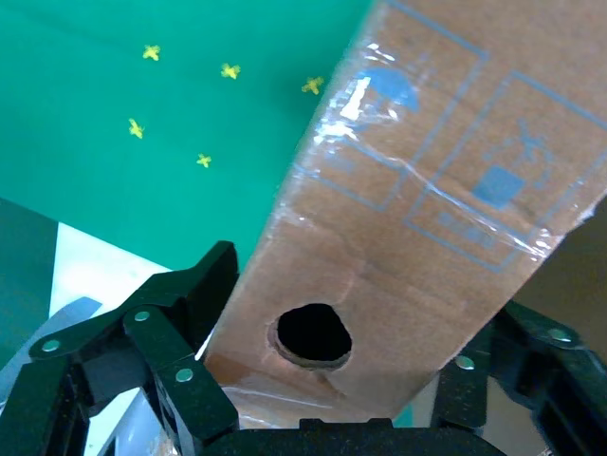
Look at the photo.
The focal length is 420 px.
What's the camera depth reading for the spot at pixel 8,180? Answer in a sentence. Relative to the camera, the spot at pixel 8,180 sits at a depth of 39.1 centimetres.
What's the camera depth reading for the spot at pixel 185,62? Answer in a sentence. Relative to the camera, the spot at pixel 185,62 sits at a depth of 30.9 centimetres.
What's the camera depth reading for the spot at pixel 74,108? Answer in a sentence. Relative to the camera, the spot at pixel 74,108 sits at a depth of 34.2 centimetres.
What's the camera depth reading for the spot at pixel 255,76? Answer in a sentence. Relative to the camera, the spot at pixel 255,76 sits at a depth of 30.7 centimetres.
